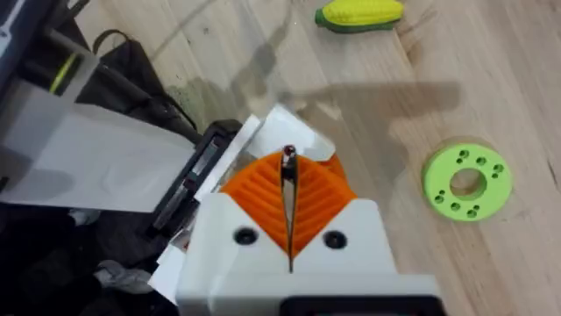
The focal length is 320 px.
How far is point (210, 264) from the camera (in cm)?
10.3
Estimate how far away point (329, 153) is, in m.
0.224
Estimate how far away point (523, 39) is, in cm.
34.1
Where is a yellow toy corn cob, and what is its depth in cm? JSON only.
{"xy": [359, 14], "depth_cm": 32.5}
